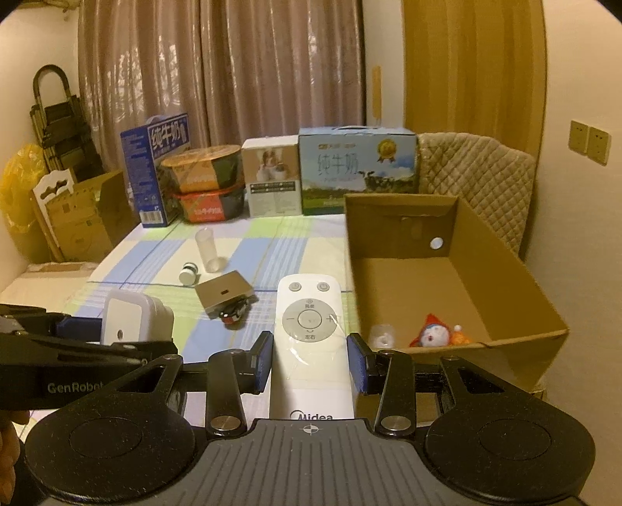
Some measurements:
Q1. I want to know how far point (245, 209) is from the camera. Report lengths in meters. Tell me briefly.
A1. From where the picture was taken, point (245, 209) is about 0.76 meters away.

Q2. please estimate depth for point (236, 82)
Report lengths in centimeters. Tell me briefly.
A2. Point (236, 82) sits 132 centimeters from the camera.

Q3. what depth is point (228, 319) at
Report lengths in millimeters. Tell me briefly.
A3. From where the picture was taken, point (228, 319) is about 408 millimeters away.

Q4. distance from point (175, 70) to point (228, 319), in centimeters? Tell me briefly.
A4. From point (175, 70) to point (228, 319) it is 165 centimeters.

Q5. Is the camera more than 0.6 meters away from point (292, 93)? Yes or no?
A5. yes

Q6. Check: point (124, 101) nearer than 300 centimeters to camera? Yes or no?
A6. yes

